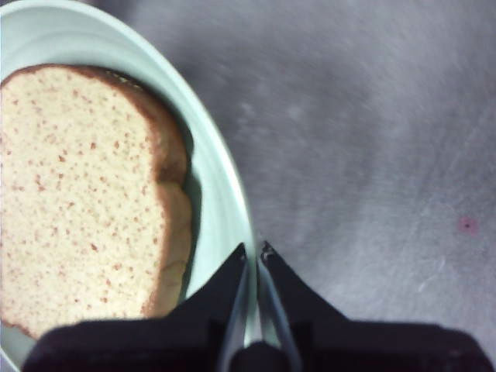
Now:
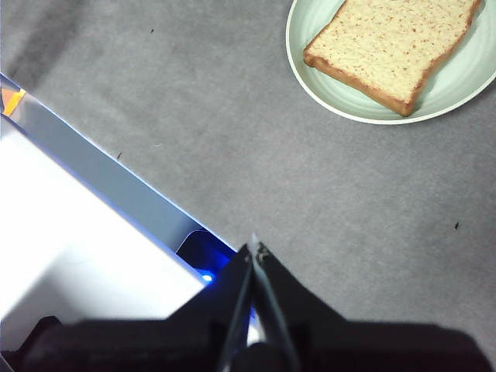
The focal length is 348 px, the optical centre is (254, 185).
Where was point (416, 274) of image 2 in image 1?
out of view
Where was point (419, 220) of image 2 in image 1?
out of view
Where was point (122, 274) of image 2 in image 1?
out of view
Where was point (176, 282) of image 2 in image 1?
out of view
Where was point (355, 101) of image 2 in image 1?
hidden
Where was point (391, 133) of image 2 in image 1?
hidden
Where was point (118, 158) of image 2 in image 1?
out of view
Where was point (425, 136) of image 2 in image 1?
hidden
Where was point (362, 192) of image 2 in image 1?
out of view
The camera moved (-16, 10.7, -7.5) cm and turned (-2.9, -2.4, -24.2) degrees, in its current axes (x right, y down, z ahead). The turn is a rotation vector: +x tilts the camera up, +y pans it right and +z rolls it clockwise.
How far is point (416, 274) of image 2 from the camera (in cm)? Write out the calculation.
Match in image 1: out of view, so can't triangulate
Depth by eye ≈ 29.5 cm
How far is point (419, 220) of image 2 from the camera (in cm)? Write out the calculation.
Match in image 1: out of view, so can't triangulate
Depth by eye ≈ 30.2 cm
